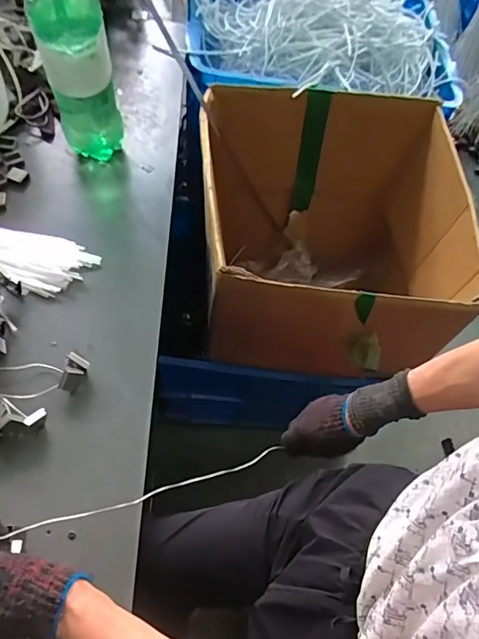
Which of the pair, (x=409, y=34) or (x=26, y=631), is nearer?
(x=26, y=631)

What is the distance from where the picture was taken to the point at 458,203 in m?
1.159

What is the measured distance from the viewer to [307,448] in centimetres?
67.9

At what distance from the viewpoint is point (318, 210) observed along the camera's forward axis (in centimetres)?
131.8

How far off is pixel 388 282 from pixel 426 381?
79.5cm

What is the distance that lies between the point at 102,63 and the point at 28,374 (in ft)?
1.644

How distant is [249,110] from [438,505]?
3.264 feet

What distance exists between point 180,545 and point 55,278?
1.542 feet

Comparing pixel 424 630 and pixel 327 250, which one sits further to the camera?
pixel 327 250

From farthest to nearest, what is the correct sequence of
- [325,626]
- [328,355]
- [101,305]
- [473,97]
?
[473,97] > [328,355] > [101,305] > [325,626]

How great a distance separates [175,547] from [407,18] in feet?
4.860

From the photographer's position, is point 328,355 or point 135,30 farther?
point 135,30

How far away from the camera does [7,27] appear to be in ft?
3.540

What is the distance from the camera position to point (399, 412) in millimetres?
605

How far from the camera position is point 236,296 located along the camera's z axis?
859mm

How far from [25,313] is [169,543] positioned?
434mm

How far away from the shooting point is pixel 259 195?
1.297m

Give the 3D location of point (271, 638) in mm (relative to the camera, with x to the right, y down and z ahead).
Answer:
(39, 375, 493)

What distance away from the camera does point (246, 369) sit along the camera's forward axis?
3.550 ft

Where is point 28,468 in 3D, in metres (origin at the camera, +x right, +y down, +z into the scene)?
(-0.296, 0.209, 0.625)

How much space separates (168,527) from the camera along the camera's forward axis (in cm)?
61.5

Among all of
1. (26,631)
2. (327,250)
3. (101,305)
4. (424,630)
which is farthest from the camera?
(327,250)

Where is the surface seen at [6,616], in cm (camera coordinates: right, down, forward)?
(-18.4, 23.4, 33.0)
